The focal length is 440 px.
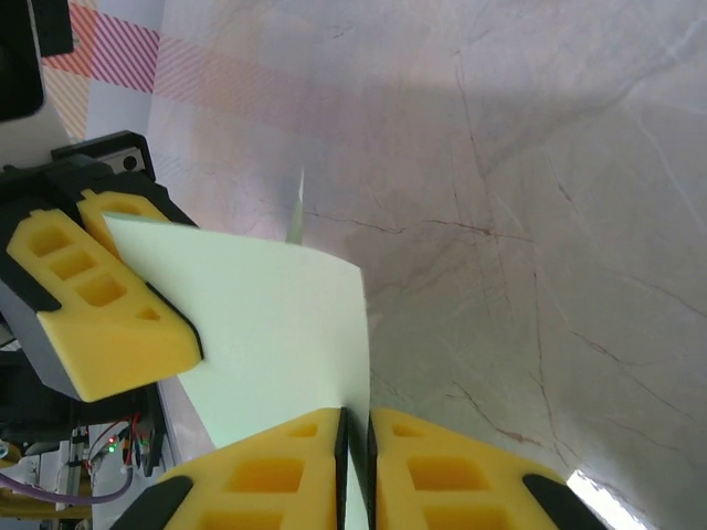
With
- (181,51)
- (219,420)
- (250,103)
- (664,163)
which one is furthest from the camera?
(181,51)

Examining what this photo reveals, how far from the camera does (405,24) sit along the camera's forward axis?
0.155 metres

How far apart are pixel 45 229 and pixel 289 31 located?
17.0 cm

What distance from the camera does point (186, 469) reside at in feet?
0.216

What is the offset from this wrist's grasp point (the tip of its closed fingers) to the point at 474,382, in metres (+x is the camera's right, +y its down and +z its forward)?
(0.034, -0.003, 0.028)

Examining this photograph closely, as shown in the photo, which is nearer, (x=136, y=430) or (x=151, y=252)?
(x=151, y=252)

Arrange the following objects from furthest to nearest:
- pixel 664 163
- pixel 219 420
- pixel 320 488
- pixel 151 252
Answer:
1. pixel 219 420
2. pixel 151 252
3. pixel 664 163
4. pixel 320 488

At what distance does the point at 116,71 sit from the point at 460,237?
67.5 cm

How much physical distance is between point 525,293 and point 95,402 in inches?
18.92

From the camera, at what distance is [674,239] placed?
0.083 meters

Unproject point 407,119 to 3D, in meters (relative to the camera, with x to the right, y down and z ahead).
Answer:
(0.020, -0.051, 0.151)

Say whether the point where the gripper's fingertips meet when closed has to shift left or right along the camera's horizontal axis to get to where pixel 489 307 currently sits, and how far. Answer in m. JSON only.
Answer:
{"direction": "right", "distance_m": 0.037}

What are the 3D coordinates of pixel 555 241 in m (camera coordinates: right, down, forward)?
(0.050, -0.006, 0.103)

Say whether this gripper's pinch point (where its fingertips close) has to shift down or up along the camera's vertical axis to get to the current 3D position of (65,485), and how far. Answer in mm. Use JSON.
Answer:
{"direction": "down", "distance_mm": 580}

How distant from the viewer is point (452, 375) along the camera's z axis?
0.127 metres

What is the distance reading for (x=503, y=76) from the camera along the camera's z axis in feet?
0.389

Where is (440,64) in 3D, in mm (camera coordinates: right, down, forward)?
(30, -65, 139)

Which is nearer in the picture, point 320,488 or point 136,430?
point 320,488

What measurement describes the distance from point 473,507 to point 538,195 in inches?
3.05

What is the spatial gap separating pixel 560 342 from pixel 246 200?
0.216m

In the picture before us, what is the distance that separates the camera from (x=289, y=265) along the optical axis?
0.087 meters

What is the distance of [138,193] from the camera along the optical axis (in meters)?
0.147

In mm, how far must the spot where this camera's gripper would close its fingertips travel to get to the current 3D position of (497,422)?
43

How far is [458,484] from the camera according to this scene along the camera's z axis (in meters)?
0.070

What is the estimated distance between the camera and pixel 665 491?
0.082 metres

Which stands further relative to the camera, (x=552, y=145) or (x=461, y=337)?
(x=461, y=337)

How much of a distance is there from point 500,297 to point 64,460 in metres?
1.505
